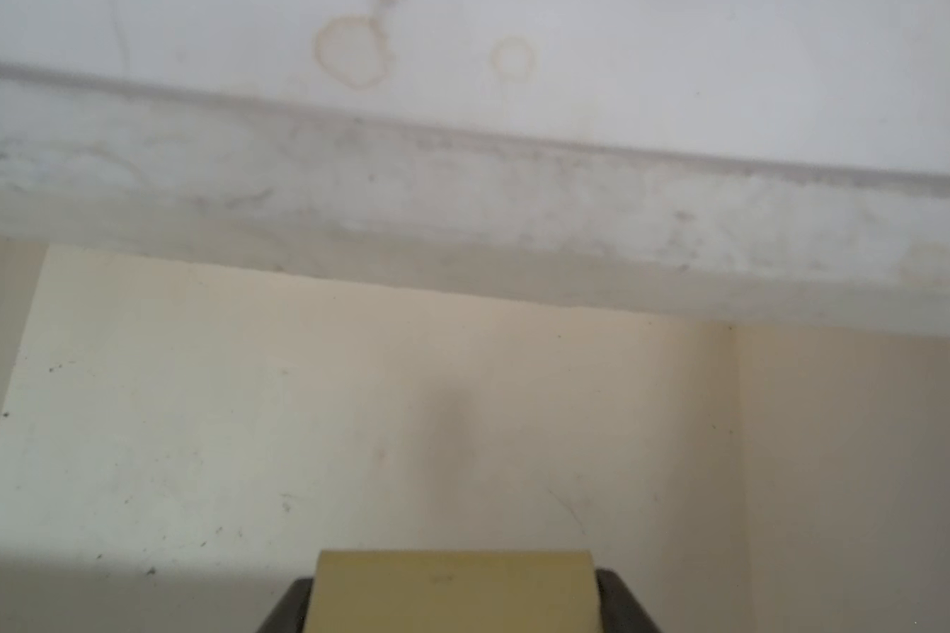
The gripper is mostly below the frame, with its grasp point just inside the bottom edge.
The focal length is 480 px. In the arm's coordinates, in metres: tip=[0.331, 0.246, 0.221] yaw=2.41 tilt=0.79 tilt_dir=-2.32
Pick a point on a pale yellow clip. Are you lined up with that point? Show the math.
Pale yellow clip: pixel (456, 620)
Where the gripper would land, going straight down: (452, 600)
Gap right in the image ≈ 0.000 m
Gap up in the image ≈ 0.000 m
Image right, in the arm's axes = (cos(yaw), sin(yaw)) = (cos(2.41), sin(2.41)) = (-0.744, 0.668)
Image up, in the arm's axes = (-sin(yaw), cos(yaw)) = (-0.668, -0.744)
Move = gap right * image right + gap up * image up = 0.000 * (-0.744, 0.668) + 0.000 * (-0.668, -0.744) = (0.000, 0.000) m
Target = tip + move = (0.331, 0.246) + (0.000, 0.000) = (0.331, 0.246) m
Distance to move = sqrt(0.000^2 + 0.000^2) = 0.000 m
Lined up (within 0.02 m)? 0.000 < 0.02, so yes
